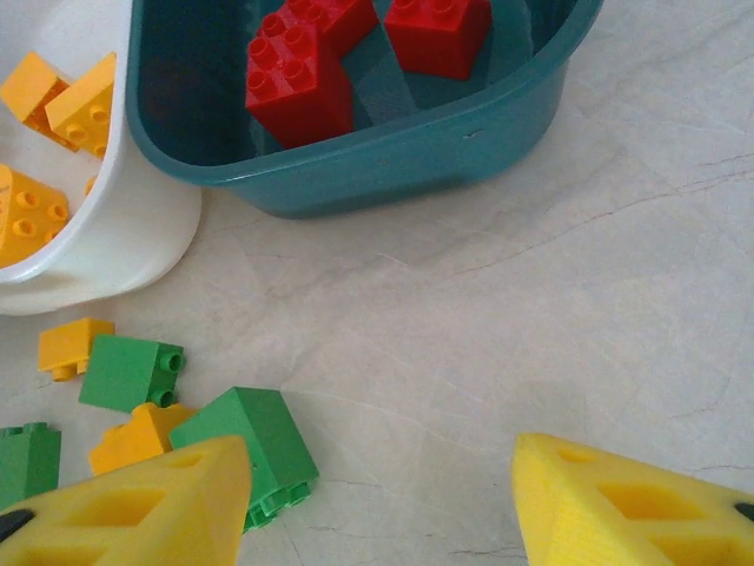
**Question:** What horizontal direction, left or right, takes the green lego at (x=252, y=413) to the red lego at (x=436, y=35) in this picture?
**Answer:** right

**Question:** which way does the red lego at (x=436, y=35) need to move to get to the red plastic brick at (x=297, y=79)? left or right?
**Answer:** left

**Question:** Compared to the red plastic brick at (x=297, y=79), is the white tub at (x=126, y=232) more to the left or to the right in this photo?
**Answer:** left

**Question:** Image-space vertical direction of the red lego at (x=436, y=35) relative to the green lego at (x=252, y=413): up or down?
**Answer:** up

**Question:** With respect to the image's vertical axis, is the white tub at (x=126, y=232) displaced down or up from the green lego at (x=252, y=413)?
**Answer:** up

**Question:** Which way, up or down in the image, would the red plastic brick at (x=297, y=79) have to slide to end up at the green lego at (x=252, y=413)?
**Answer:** down

